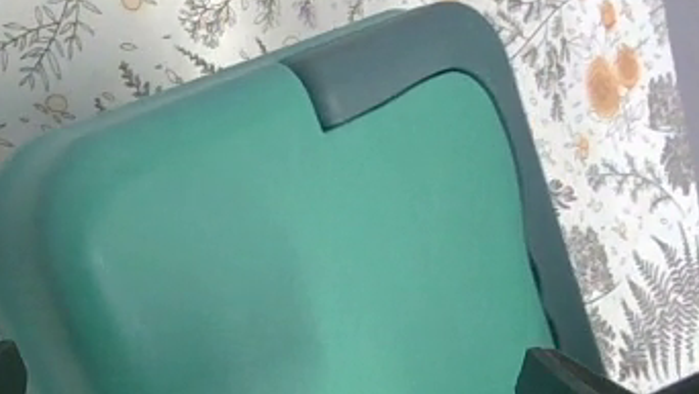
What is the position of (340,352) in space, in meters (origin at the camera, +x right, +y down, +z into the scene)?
(-0.002, 0.033, 0.186)

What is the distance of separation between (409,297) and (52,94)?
175mm

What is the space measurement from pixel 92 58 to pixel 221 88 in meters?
0.17

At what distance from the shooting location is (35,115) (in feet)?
1.01

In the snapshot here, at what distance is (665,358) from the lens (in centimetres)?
61.6

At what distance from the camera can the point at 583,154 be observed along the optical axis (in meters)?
0.57

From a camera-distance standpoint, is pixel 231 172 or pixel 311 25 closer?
pixel 231 172

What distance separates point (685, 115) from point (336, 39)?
610mm

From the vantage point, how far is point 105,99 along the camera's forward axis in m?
0.33

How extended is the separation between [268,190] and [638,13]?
21.03 inches

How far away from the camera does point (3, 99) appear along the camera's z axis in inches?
11.83

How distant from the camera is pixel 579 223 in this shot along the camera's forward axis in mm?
553

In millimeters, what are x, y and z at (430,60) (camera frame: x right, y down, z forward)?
(19, -33, 221)

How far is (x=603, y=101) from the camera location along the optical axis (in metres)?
0.60

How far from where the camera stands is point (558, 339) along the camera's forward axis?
24.4 cm

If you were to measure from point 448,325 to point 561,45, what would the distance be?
1.284 feet

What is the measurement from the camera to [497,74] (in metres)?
0.24

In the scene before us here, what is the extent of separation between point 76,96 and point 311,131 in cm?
16.4

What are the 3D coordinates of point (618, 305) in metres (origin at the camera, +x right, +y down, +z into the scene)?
(0.172, 0.071, 0.577)
